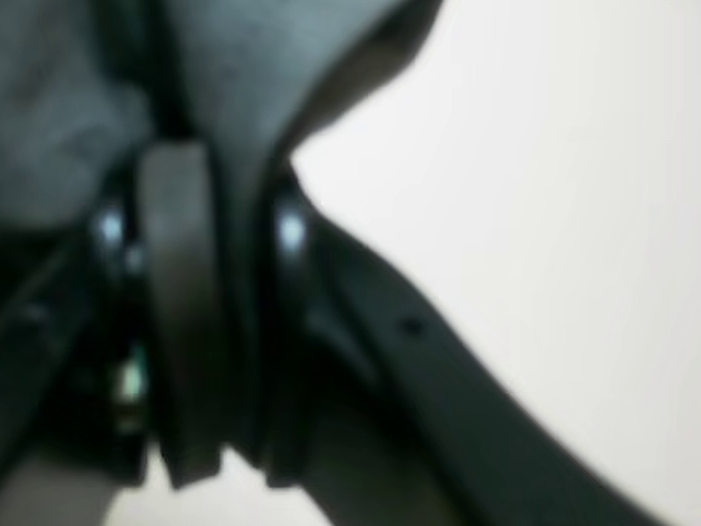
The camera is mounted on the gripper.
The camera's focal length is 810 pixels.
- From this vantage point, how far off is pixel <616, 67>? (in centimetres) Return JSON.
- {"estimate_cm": 34.8}
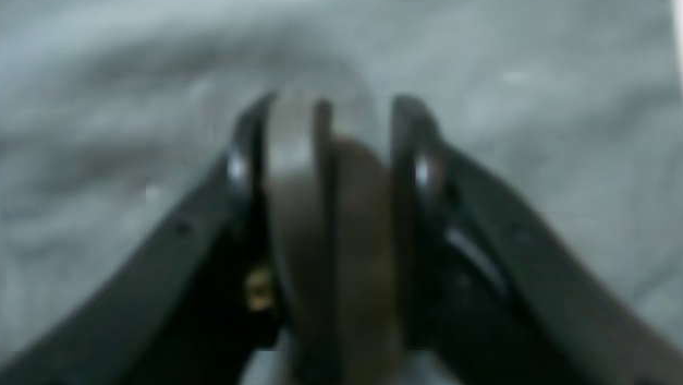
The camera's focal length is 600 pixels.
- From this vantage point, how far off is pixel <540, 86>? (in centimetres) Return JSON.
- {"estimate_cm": 11.9}
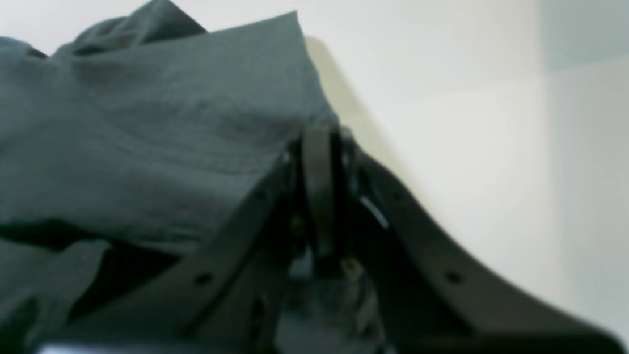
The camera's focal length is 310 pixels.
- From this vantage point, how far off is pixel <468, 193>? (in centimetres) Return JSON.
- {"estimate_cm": 16.9}
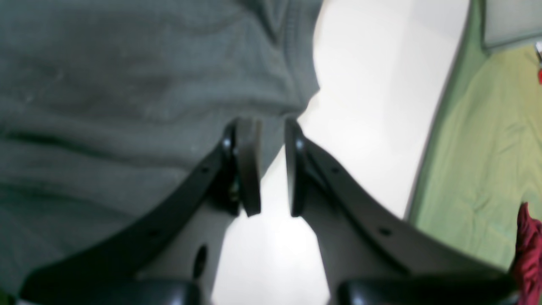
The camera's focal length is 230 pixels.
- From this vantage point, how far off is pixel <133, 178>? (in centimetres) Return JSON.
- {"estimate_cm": 15.5}
